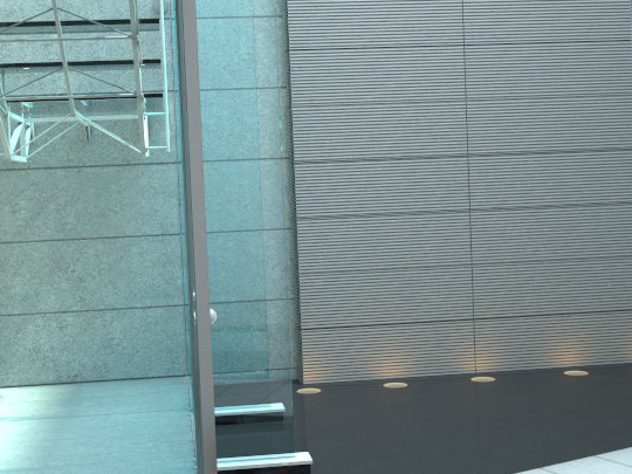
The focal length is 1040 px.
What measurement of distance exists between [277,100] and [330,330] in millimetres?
2118

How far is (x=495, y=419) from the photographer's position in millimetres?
4837

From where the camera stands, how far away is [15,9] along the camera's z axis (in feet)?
18.5

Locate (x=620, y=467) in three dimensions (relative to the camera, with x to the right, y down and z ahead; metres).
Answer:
(1.10, 0.83, 3.79)

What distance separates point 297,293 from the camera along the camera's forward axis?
5827 millimetres

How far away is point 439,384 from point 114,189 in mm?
2100

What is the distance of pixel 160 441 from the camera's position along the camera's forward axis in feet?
14.5

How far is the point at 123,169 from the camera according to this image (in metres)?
5.78

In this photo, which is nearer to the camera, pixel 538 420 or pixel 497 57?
pixel 538 420

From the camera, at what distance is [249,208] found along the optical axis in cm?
401

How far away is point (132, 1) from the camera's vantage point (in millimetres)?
4000

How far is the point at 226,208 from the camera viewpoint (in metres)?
4.00

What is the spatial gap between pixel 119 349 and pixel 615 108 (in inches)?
124

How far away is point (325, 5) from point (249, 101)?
1.92 meters

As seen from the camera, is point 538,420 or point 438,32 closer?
point 538,420

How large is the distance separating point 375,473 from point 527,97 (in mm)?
2716

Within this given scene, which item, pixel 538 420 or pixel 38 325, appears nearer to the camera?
pixel 538 420

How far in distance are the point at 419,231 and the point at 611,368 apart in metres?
1.35

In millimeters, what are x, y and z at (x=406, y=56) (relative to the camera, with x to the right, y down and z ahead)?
(507, -1009, 5813)

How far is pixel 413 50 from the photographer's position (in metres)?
5.82

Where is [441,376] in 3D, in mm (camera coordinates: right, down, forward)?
(712, 789, 5913)
